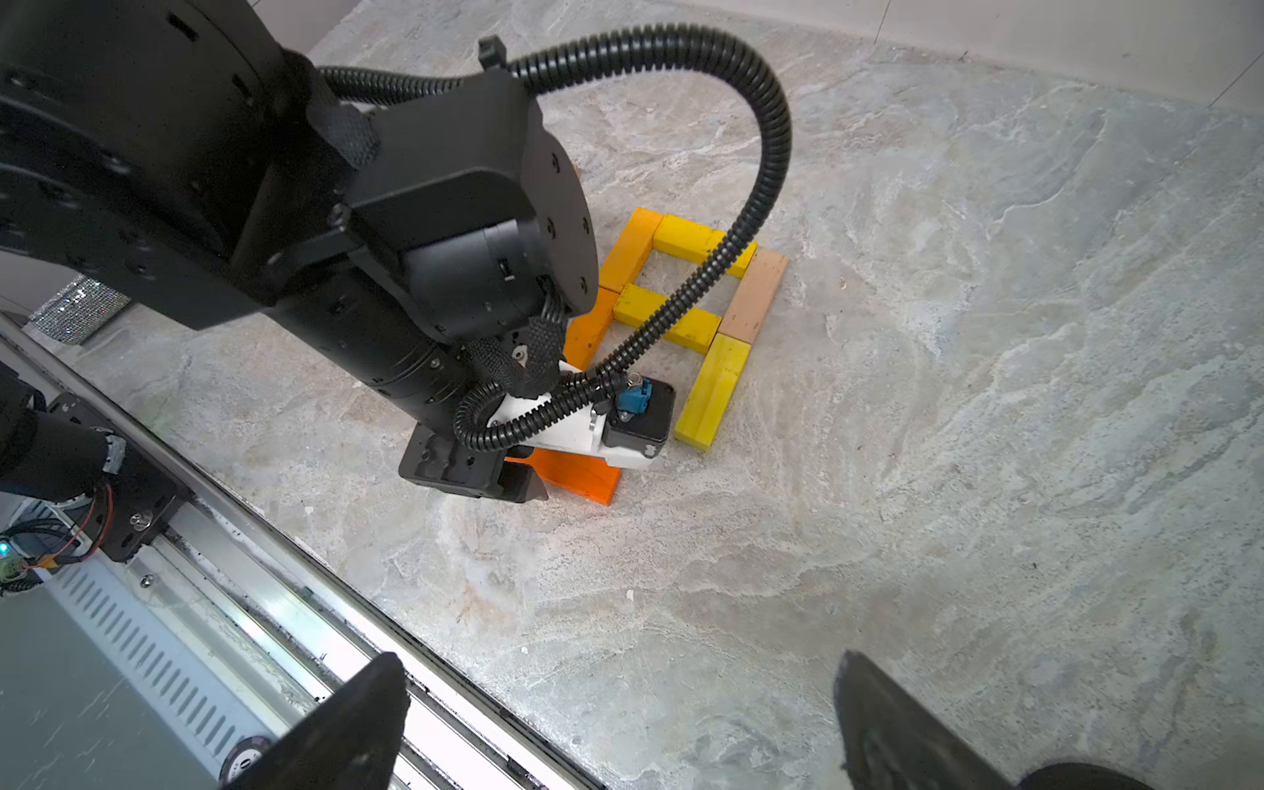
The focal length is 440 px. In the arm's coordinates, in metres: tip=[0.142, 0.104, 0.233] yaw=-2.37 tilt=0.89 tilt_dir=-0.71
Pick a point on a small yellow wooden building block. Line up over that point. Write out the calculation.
Small yellow wooden building block: at (634, 245)
Going straight down, the gripper lands at: (652, 645)
Gap right in the picture ≈ -0.006 m
Gap up in the picture ≈ 0.310 m
Picture right, in the arm's axes = (cos(yaw), sin(yaw)) = (cos(-2.37), sin(-2.37)) = (-0.717, -0.697)
Picture up, in the arm's axes = (-sin(yaw), cos(yaw)) = (0.697, -0.717)
Move = gap right · picture right + gap up · picture up = -0.006 · (-0.717, -0.697) + 0.310 · (0.697, -0.717) = (0.220, -0.218) m
Target = tip + move = (0.142, 0.104) + (0.220, -0.218) = (0.362, -0.114) m
Length of the move = √(0.220² + (-0.218)²) = 0.310 m
Lined up before moving (within 0.02 m)? 0.310 ≥ 0.02, so no
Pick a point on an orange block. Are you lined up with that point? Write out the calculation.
Orange block: at (586, 475)
Going straight down, the gripper lands at: (652, 645)
Gap right in the picture ≈ -0.047 m
Gap up in the picture ≈ 0.109 m
Picture right, in the arm's axes = (cos(yaw), sin(yaw)) = (cos(-2.37), sin(-2.37)) = (-0.717, -0.697)
Picture up, in the arm's axes = (-sin(yaw), cos(yaw)) = (0.697, -0.717)
Move = gap right · picture right + gap up · picture up = -0.047 · (-0.717, -0.697) + 0.109 · (0.697, -0.717) = (0.110, -0.045) m
Target = tip + move = (0.142, 0.104) + (0.110, -0.045) = (0.252, 0.059) m
Length of the move = √(0.110² + (-0.045)²) = 0.119 m
Lined up (within 0.02 m)? 0.119 ≥ 0.02, so no
